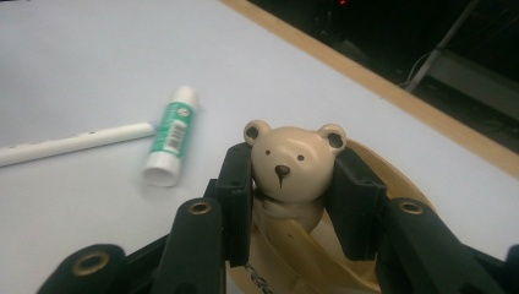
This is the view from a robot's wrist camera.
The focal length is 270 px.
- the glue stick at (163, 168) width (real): 25 millimetres
